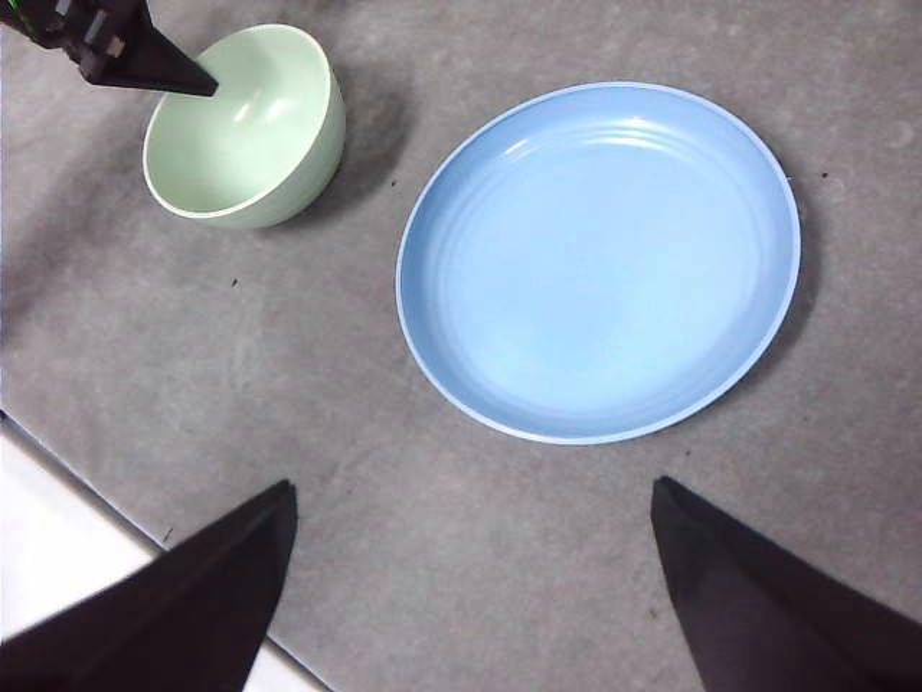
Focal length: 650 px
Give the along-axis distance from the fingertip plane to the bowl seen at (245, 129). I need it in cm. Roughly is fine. 37 centimetres
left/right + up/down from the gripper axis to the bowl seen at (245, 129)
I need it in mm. left by 158 millimetres; up by 47 millimetres
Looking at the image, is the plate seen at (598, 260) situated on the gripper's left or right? right
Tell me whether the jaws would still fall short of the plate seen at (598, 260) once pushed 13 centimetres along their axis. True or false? true
